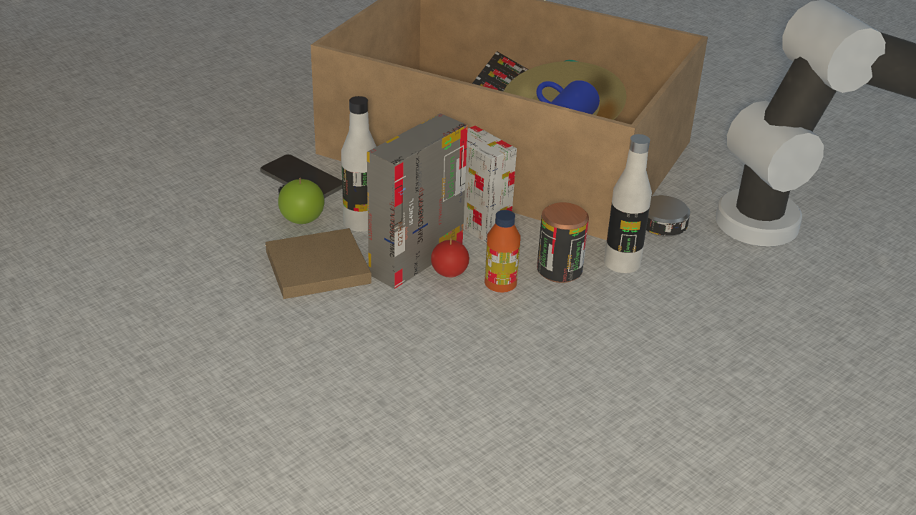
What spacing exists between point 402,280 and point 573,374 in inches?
12.85

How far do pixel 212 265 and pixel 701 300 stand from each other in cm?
77.8

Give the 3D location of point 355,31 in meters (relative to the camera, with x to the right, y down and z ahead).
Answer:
(-0.190, -0.419, 2.090)

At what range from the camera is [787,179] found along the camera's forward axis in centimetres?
183.8

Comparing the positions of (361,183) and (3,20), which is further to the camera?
(3,20)

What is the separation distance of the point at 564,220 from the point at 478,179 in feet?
0.566

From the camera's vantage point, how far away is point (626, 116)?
2.215 metres

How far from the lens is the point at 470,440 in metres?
1.504

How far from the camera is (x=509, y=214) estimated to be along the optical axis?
1.724 meters

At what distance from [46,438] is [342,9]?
1.460 metres

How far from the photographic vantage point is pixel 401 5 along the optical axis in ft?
7.309

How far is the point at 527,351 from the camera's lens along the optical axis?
165.8 cm

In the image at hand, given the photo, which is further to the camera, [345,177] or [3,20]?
[3,20]

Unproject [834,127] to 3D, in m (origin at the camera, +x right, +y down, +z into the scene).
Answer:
(0.754, -0.260, 2.259)

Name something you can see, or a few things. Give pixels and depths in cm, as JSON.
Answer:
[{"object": "can", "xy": [667, 216], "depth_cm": 190.6}]

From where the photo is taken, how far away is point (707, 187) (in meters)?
2.054

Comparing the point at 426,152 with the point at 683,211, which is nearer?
the point at 426,152

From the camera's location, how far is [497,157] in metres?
1.796
